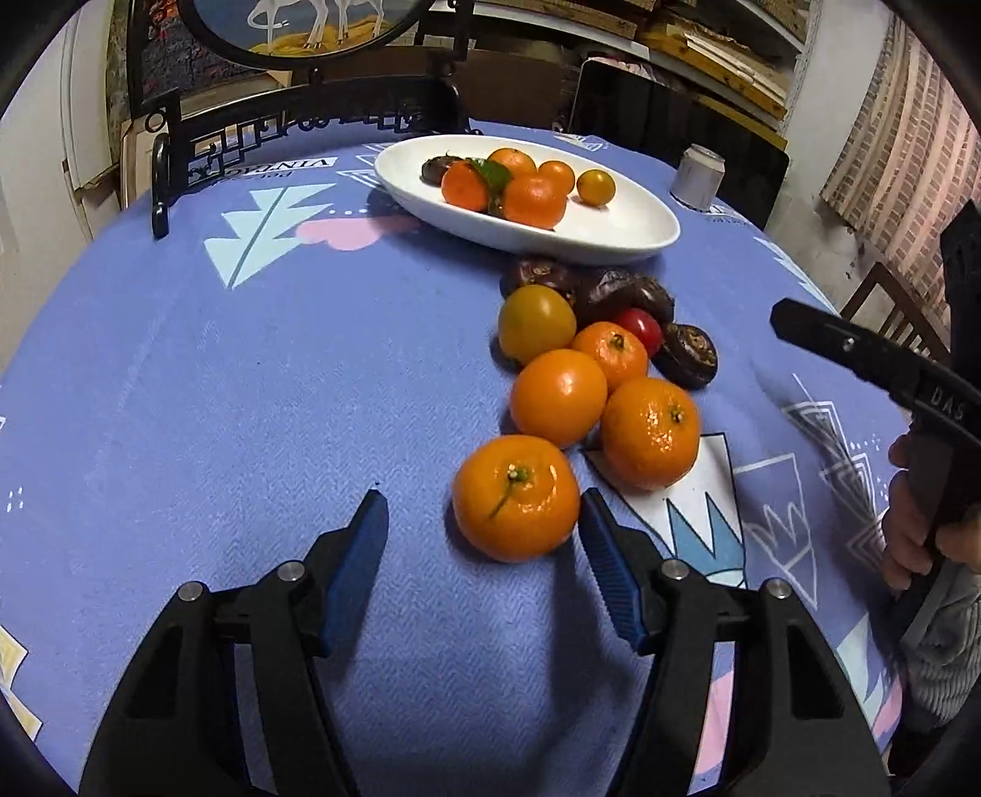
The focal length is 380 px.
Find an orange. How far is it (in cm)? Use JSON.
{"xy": [515, 491], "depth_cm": 10.1}
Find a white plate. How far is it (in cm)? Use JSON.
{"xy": [625, 230], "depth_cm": 29.1}
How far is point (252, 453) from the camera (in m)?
0.128
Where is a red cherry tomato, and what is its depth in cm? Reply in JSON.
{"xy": [638, 322], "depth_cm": 17.9}
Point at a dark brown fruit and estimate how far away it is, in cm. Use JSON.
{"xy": [686, 358], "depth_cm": 18.1}
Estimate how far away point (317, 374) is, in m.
0.156
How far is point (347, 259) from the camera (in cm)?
21.2
